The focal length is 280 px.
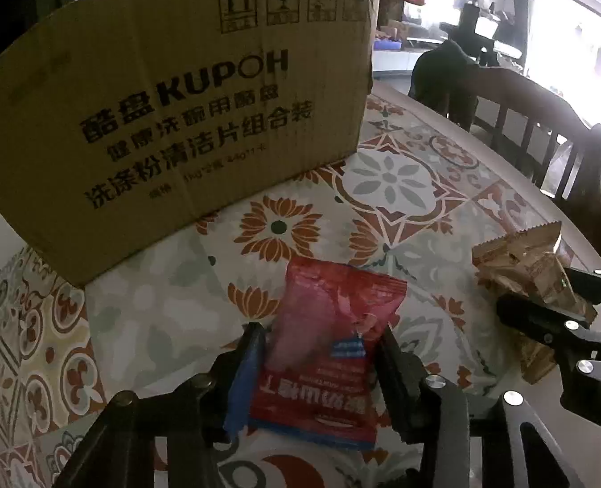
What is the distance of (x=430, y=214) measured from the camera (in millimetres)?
169

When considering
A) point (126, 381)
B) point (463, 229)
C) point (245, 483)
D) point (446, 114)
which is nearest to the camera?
point (245, 483)

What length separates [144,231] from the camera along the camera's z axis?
0.146 meters

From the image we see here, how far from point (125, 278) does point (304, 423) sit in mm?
134

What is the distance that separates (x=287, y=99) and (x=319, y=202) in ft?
0.228

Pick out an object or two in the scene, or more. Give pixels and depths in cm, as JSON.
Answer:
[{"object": "KUPOH cardboard box", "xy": [178, 109], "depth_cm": 10.7}]

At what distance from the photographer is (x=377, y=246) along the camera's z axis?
155mm

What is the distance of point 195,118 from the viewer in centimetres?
11.6

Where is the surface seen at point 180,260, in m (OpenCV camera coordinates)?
(-0.072, 0.009, 0.153)

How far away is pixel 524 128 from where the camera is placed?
0.302 m

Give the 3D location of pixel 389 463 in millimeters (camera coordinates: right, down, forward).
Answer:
(37, 95, 85)

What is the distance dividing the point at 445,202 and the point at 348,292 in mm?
117

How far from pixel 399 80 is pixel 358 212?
8.633ft

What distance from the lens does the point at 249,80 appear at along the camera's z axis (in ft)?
0.379

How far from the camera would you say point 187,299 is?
0.451 ft

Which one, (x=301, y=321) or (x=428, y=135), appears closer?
(x=301, y=321)

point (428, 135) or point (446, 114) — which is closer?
point (428, 135)

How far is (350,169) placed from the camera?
19.7cm
